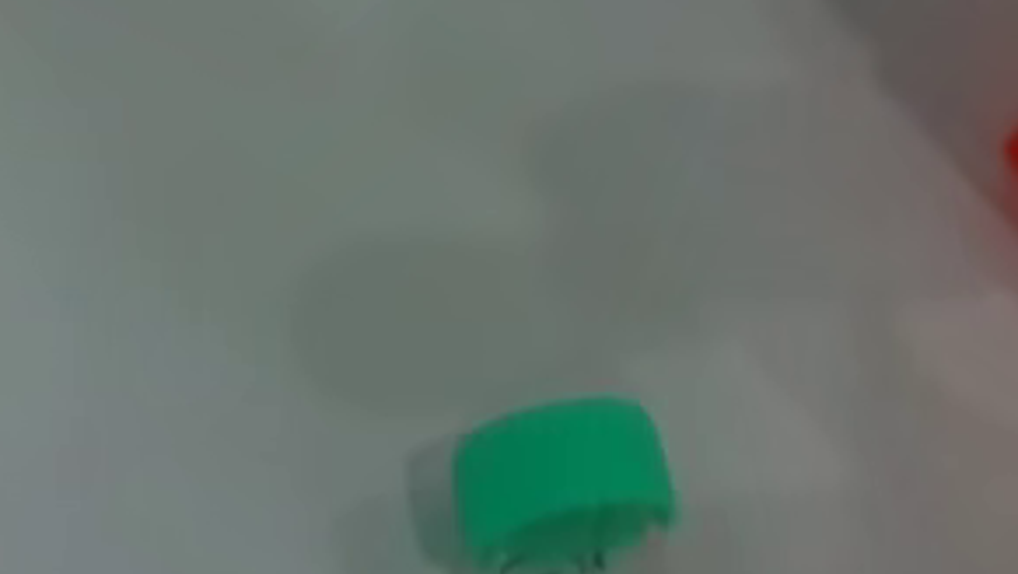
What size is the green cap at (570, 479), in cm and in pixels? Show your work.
Actual size: about 1.9 cm
Edge pixels: (458, 507), (661, 457)
Size in the image = sqrt((661 - 458)^2 + (507 - 457)^2) = 209 px
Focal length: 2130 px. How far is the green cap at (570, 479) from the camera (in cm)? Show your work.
Depth = focal length * actual size / size in the image = 2130 * 1.9 / 209 = 19.4 cm
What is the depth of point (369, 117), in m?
0.228
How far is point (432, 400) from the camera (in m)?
0.214
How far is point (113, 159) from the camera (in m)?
0.220
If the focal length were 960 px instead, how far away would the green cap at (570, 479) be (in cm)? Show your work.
Depth = focal length * actual size / size in the image = 960 * 1.9 / 209 = 8.7 cm
